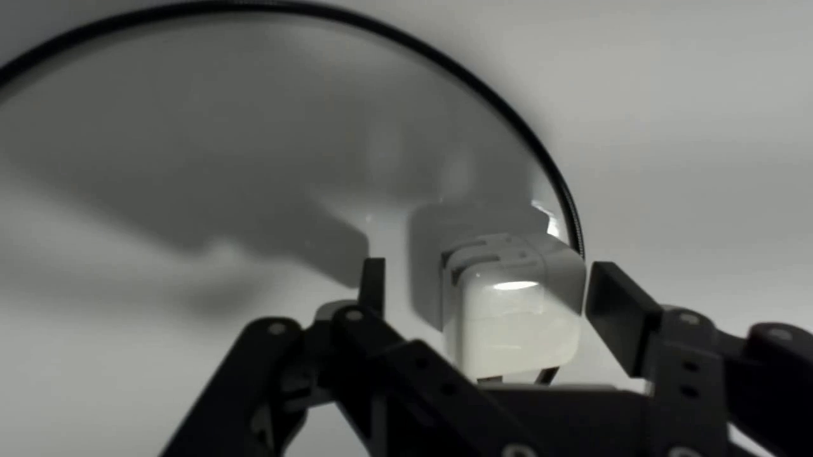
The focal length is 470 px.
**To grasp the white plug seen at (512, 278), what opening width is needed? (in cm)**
4.9

